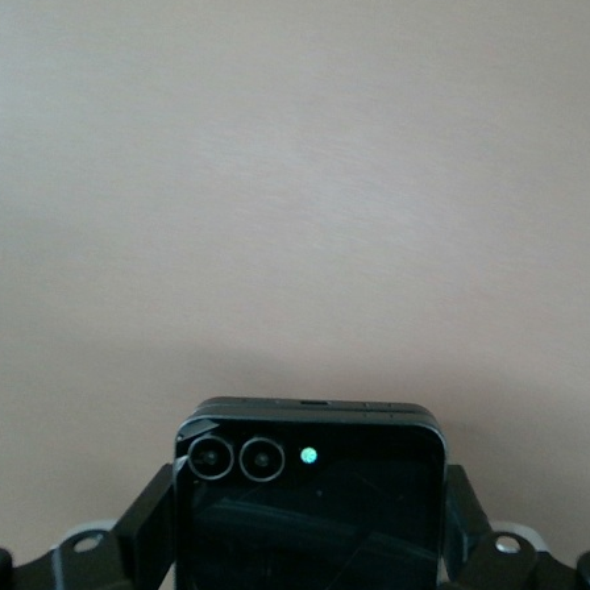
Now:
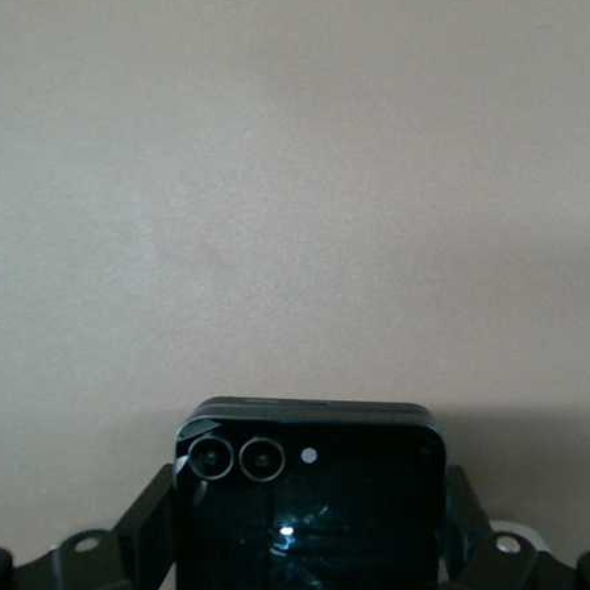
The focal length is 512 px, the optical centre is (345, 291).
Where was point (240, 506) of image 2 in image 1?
moved
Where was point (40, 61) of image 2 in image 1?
[479, 132]
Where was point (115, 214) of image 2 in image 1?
[502, 288]
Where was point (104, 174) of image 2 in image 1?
[504, 251]
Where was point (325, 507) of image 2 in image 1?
moved
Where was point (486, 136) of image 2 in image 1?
out of view
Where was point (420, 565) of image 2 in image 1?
moved
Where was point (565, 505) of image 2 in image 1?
out of view
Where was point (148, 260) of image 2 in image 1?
[518, 337]
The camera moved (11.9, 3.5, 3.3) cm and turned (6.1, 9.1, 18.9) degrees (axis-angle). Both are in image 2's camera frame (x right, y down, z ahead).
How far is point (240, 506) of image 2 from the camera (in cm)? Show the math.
In image 1: it moved, so can't triangulate
Depth by eye ≈ 13.4 cm
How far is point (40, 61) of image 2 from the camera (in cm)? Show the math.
In image 1: (479, 132)
Lens distortion: small
Corrected for the turn = (479, 132) rotated by (-6.1, -9.1, -18.9) degrees = (347, 172)
Disparity in x = 347 − 40 = 307 px
Pixels from centre = 347 − 345 = 2 px
Depth = (focal length × move right − pixels from centre × move ahead) ÷ disparity = (512 × 11.9 − 2 × 3.3) ÷ 307 = (6092.8 − 6.6) ÷ 307 = 6086.2 ÷ 307 = 19.8 cm
